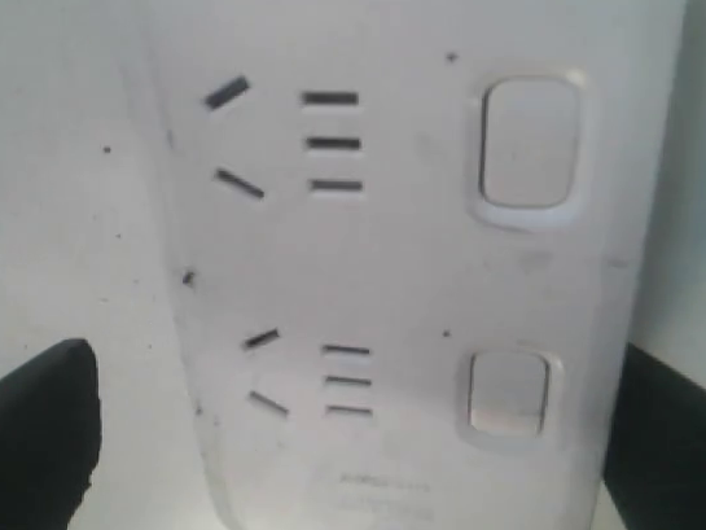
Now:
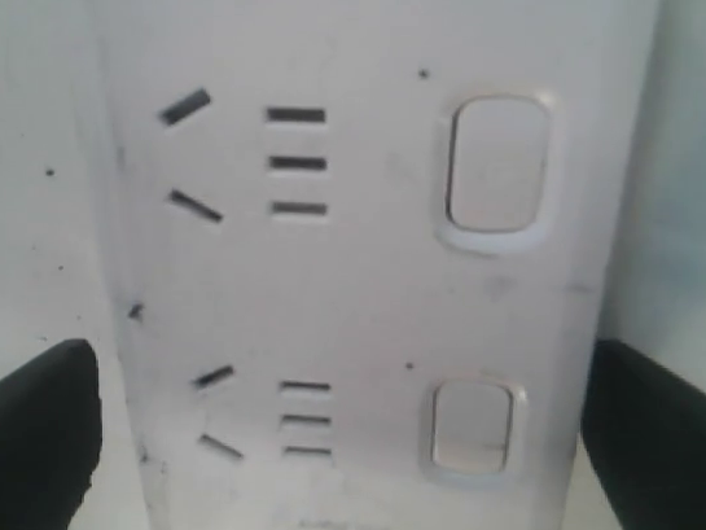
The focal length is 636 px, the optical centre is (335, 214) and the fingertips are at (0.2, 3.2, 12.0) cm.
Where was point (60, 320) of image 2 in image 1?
[120, 285]
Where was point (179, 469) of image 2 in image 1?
[230, 422]
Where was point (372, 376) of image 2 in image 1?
[410, 342]
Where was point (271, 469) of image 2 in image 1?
[315, 426]
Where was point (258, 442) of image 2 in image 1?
[302, 400]
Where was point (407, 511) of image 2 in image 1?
[444, 470]
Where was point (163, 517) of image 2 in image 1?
[216, 465]
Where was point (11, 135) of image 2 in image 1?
[71, 114]
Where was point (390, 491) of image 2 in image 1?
[428, 451]
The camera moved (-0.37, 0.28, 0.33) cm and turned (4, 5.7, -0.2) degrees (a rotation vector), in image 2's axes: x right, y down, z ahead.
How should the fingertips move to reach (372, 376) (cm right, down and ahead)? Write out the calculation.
Same point in image 1: (410, 342)
Lens distortion: small
Without the rotation = (410, 342) rotated by (-4, -5.7, 0.2) degrees = (347, 388)
Parallax in x = 347 - 372 = -25 px
Pixels from centre = 347 - 335 = 12 px
Depth = (focal length * move right - pixels from centre * move ahead) / parallax = (636 * (-0.37) - 12 * 0.33) / (-25) = (-235.32 - 3.96) / (-25) = -239.28 / (-25) = 9.6 cm
Right of the camera = (x - centre x) * depth / focal length = (372 - 335) * 9.6 / 636 = 0.6 cm
Down from the camera = (y - centre y) * depth / focal length = (376 - 214) * 9.6 / 636 = 2.4 cm
Offset = (right, down, depth) - fingertips = (0.6, 2.4, 9.6) - (0.2, 3.2, 12.0) = (0.4, -0.8, -2.4) cm
Would closing now pinch that exact spot? maybe
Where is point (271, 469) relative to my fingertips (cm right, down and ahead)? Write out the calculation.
Same point in image 1: (315, 426)
Lens distortion: small
Without the rotation = (315, 426) rotated by (-4, -5.7, 0.2) degrees = (249, 478)
Parallax in x = 249 - 271 = -22 px
Pixels from centre = 249 - 335 = -86 px
Depth = (focal length * move right - pixels from centre * move ahead) / parallax = (636 * (-0.37) - (-86) * 0.33) / (-22) = (-235.32 - (-28.38)) / (-22) = -206.94 / (-22) = 9.4 cm
Right of the camera = (x - centre x) * depth / focal length = (271 - 335) * 9.4 / 636 = -0.9 cm
Down from the camera = (y - centre y) * depth / focal length = (469 - 214) * 9.4 / 636 = 3.8 cm
Offset = (right, down, depth) - fingertips = (-0.9, 3.8, 9.4) - (0.2, 3.2, 12.0) = (-1.1, 0.6, -2.6) cm
Would closing now pinch that exact spot? maybe
